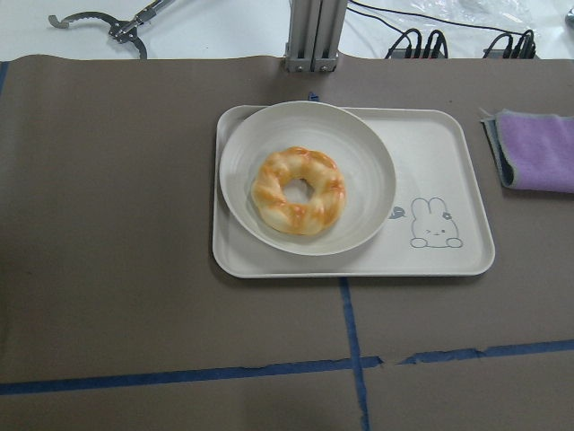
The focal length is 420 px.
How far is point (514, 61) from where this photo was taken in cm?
60.7

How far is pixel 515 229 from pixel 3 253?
563mm

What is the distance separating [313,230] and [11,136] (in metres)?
0.37

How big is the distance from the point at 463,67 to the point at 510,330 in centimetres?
36.8

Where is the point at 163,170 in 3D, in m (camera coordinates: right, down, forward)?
(-0.144, -0.056, 0.485)

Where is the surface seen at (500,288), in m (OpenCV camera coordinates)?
(0.233, 0.077, 0.454)

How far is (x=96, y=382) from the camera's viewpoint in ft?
1.26

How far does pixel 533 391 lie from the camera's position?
41.1 cm

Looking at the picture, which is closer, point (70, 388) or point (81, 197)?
point (70, 388)

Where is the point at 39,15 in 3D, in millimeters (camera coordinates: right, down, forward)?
(-429, -351, 719)

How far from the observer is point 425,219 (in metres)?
0.48

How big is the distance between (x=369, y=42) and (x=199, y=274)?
0.54 m

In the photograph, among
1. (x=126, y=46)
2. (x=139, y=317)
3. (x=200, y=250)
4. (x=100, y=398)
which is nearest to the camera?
(x=100, y=398)

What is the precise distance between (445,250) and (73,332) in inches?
15.58

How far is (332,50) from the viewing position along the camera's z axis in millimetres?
534

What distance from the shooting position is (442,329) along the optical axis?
430 millimetres

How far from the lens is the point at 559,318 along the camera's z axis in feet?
1.46

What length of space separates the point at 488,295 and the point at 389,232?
0.406ft

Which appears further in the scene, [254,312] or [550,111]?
[550,111]

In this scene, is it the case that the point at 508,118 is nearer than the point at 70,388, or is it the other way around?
the point at 70,388

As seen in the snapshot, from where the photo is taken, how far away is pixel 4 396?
374mm

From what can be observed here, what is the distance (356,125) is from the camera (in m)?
0.50

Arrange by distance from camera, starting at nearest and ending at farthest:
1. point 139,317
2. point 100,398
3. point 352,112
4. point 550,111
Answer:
point 100,398, point 139,317, point 352,112, point 550,111
